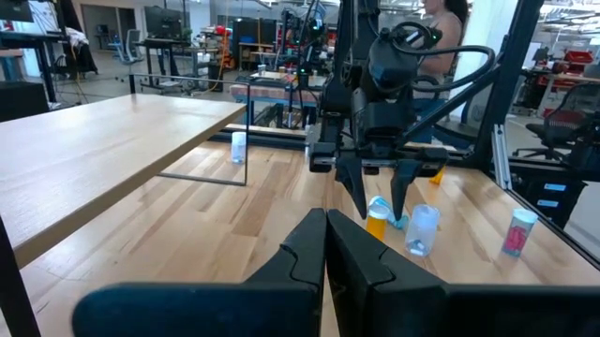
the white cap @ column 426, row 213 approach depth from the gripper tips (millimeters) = 239
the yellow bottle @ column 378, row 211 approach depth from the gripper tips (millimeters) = 309
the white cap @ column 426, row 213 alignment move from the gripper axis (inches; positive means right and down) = (5.6, 4.8)
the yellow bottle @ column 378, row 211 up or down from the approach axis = down
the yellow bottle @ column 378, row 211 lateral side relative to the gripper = right
